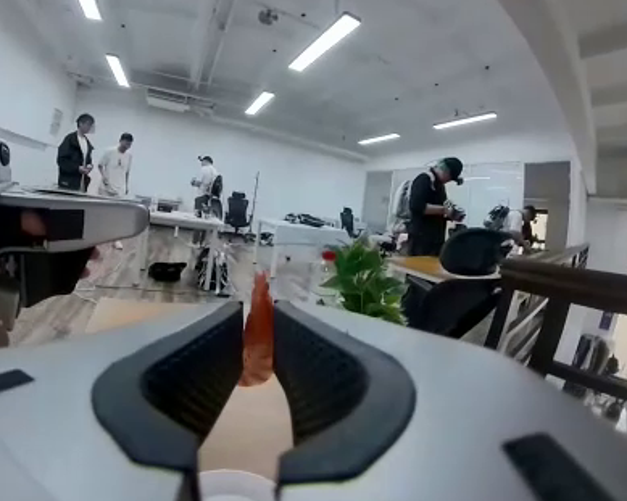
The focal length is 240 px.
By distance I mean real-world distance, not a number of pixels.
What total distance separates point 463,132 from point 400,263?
14.647 ft

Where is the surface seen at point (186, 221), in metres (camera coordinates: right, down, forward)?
(-1.264, -0.249, 2.220)

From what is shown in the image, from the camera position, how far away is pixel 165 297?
218.6 cm

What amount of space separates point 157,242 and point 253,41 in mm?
3862

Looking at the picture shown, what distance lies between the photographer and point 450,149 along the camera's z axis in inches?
191.09

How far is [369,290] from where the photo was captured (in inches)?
22.62

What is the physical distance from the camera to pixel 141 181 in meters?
4.237

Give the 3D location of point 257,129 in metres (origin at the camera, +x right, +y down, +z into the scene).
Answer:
(-1.261, -2.812, 5.117)

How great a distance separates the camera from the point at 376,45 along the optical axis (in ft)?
9.570

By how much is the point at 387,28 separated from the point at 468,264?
3.494 m

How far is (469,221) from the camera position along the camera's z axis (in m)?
4.848

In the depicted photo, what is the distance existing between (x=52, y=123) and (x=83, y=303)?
4.154 metres

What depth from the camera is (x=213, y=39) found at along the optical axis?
255.7 centimetres

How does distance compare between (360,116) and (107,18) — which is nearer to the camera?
(107,18)

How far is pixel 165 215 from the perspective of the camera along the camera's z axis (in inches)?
86.85

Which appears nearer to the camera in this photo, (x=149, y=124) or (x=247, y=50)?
(x=247, y=50)

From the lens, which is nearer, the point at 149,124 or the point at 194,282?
the point at 194,282
